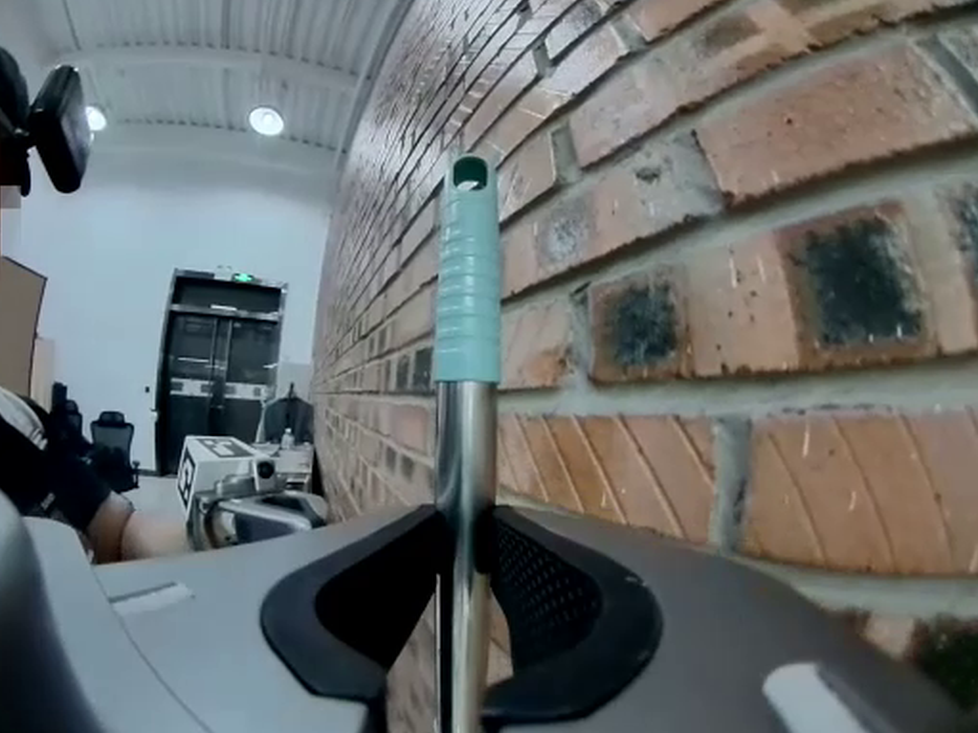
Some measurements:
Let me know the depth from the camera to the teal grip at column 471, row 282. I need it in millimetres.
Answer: 105
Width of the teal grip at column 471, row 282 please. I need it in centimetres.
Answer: 2.3
